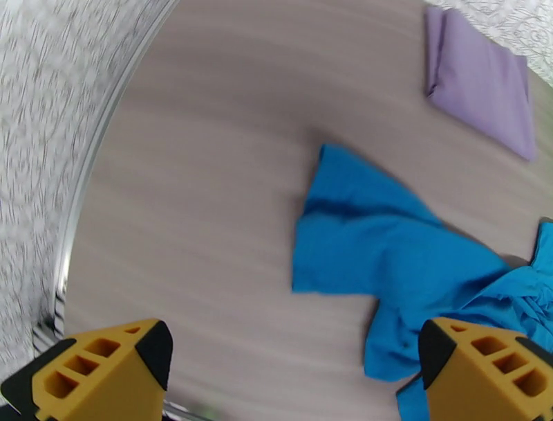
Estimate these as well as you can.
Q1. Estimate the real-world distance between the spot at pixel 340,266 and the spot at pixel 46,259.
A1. 409 mm.

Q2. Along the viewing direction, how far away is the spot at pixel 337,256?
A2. 311 mm.

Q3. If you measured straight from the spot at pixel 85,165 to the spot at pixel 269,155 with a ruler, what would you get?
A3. 249 mm.

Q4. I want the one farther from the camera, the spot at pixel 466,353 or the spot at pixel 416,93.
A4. The spot at pixel 416,93.

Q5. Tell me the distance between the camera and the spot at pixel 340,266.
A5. 310 mm.

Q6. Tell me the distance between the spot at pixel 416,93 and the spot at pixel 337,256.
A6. 242 mm.

